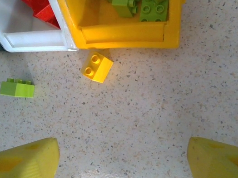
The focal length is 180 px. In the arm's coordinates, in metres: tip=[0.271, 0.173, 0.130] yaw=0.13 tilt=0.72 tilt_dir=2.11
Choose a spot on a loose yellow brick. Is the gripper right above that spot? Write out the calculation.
Loose yellow brick: at (96, 67)
Going straight down, the gripper lands at: (156, 129)
Gap right in the image ~ -0.060 m
Gap up in the image ~ 0.071 m
Image right, in the arm's axes = (cos(yaw), sin(yaw)) = (cos(0.13), sin(0.13)) = (0.992, 0.130)
Image up, in the arm's axes = (-sin(yaw), cos(yaw)) = (-0.130, 0.992)
Move = gap right * image right + gap up * image up = -0.060 * (0.992, 0.130) + 0.071 * (-0.130, 0.992) = (-0.069, 0.063) m
Target = tip + move = (0.271, 0.173) + (-0.069, 0.063) = (0.202, 0.236) m
Distance to move = sqrt((-0.069)**2 + 0.063**2) = 0.093 m
Lined up (within 0.02 m)? 0.093 >= 0.02, so no
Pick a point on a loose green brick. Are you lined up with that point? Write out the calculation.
Loose green brick: at (16, 88)
Going straight down, the gripper lands at: (156, 129)
Gap right in the image ~ -0.183 m
Gap up in the image ~ 0.053 m
Image right, in the arm's axes = (cos(yaw), sin(yaw)) = (cos(0.13), sin(0.13)) = (0.992, 0.130)
Image up, in the arm's axes = (-sin(yaw), cos(yaw)) = (-0.130, 0.992)
Move = gap right * image right + gap up * image up = -0.183 * (0.992, 0.130) + 0.053 * (-0.130, 0.992) = (-0.188, 0.029) m
Target = tip + move = (0.271, 0.173) + (-0.188, 0.029) = (0.083, 0.202) m
Distance to move = sqrt((-0.188)**2 + 0.029**2) = 0.190 m
Lined up (within 0.02 m)? 0.190 >= 0.02, so no
